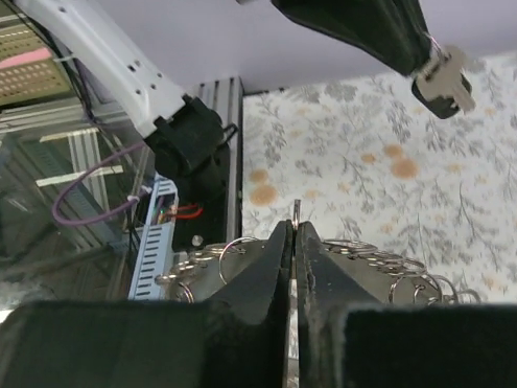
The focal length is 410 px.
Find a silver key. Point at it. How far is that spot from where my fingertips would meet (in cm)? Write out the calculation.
Where the fingertips would meet: pixel (296, 229), depth ≈ 14.9 cm
Silver key: pixel (439, 78), depth ≈ 17.9 cm
Forward = object depth − fingertip depth = 17.9 − 14.9 = 3.0 cm
Right of the fingertips ≈ 6.2 cm
Down from the fingertips ≈ -6.2 cm
Distance = √(forward² + right² + down²) = √(3.0² + 6.2² + (-6.2)²) = 9.3 cm
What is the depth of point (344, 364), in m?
0.032
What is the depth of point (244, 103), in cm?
74.3
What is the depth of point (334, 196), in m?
0.559
